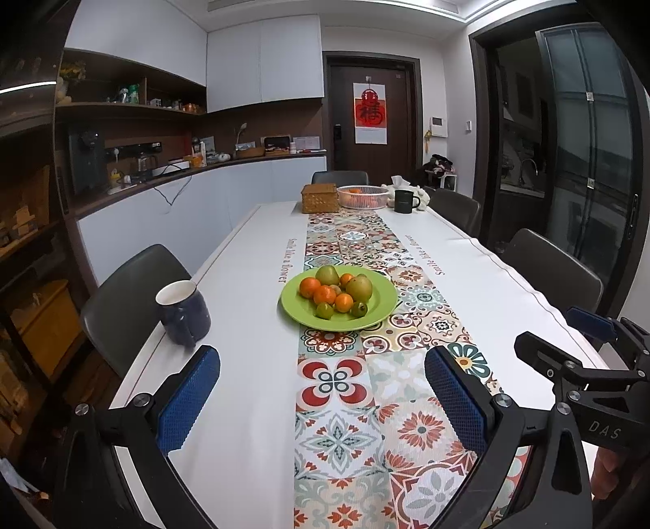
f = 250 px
What's the z-distance of the spot at pixel [424, 282] from the camera? roughly 52.7 centimeters
What's the z-distance of the patterned tile-print runner at [345, 387] from the camera? roughly 30.6 centimeters
What's the z-distance of the long white table at [244, 326] from the camera? roughly 42.3 centimeters
What's the z-distance of the black mug at [404, 200] from the camera? roughly 101.1 centimeters
What's the z-distance of the woven wicker box at [320, 198] from the camera? roughly 102.9 centimeters
